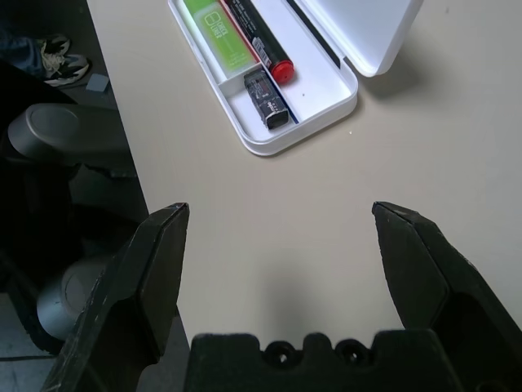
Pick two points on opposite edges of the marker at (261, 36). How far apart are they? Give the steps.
Real span ~ 1.6 cm
Opposite edges: (251, 44), (270, 31)
Apparent span = sqrt((270 - 251)**2 + (44 - 31)**2) = 23 px
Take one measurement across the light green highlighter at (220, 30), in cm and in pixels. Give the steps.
Real span ~ 2.3 cm
Opposite edges: (206, 39), (232, 24)
Apparent span = sqrt((232 - 206)**2 + (39 - 24)**2) = 30 px
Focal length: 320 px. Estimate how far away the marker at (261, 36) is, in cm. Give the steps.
Distance = focal length * real span / apparent span = 320 * 1.6 / 23 = 22.3 cm
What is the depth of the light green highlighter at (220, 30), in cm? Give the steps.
Distance = focal length * real span / apparent span = 320 * 2.3 / 30 = 24.5 cm
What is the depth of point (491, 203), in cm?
17.9
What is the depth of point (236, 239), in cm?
20.3
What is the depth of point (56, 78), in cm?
135.0
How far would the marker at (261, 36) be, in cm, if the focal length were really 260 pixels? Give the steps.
Distance = focal length * real span / apparent span = 260 * 1.6 / 23 = 18.1 cm
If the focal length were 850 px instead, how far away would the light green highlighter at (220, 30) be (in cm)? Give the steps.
Distance = focal length * real span / apparent span = 850 * 2.3 / 30 = 65.2 cm
